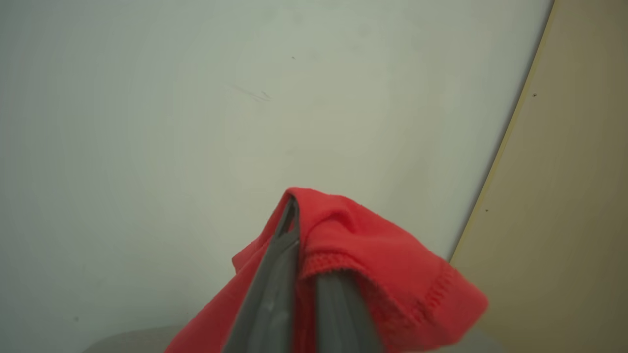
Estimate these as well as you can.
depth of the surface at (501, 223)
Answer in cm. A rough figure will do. It's about 72 cm away.
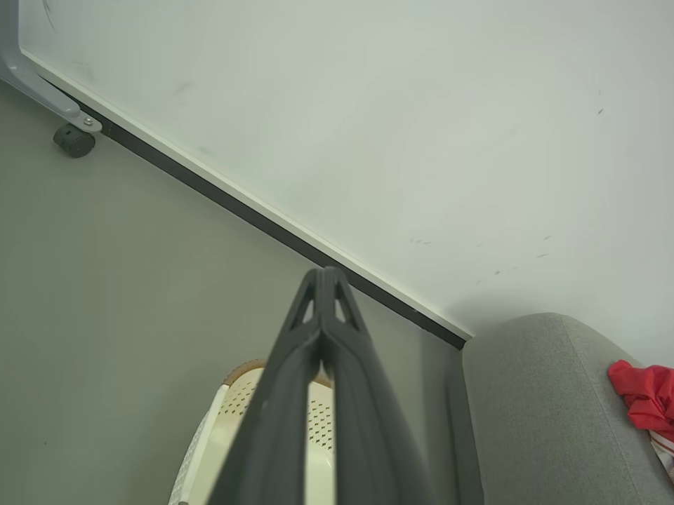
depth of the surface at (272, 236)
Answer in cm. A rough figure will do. It's about 80 cm away.
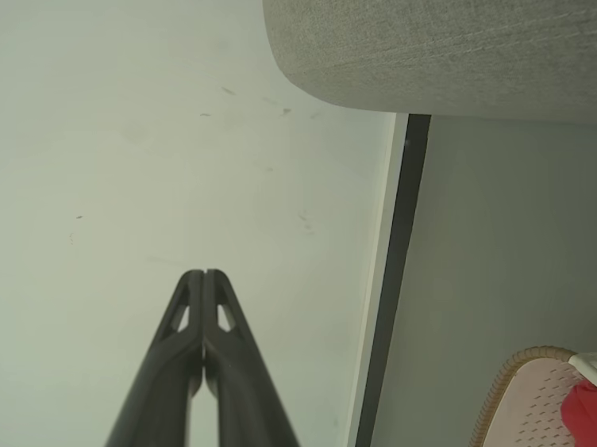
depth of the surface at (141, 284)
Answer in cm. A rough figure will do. It's about 64 cm away.
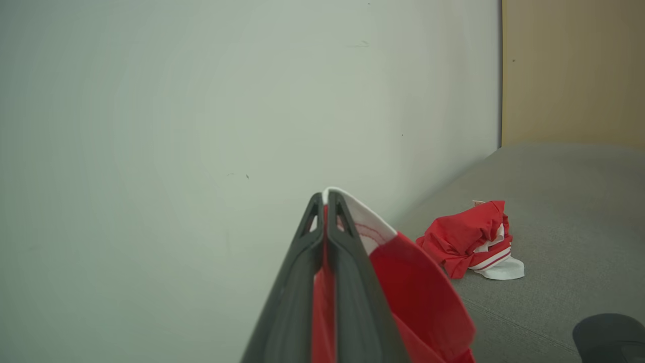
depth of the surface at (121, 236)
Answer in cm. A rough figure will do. It's about 42 cm away.
